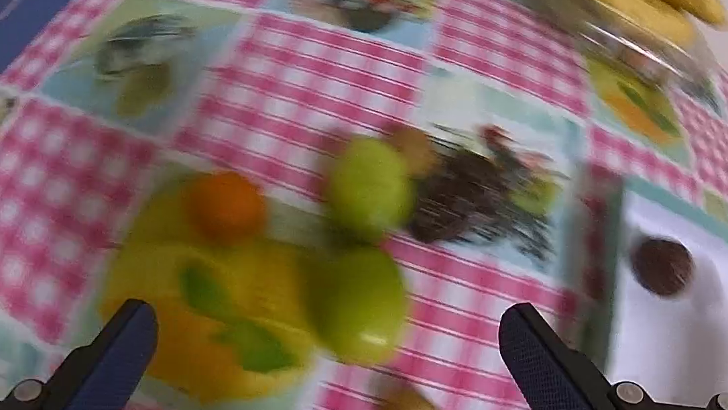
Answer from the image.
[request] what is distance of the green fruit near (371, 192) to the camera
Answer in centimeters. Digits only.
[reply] 17
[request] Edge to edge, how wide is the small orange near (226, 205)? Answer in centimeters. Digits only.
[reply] 3
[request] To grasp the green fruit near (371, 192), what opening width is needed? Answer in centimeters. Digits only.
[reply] 4
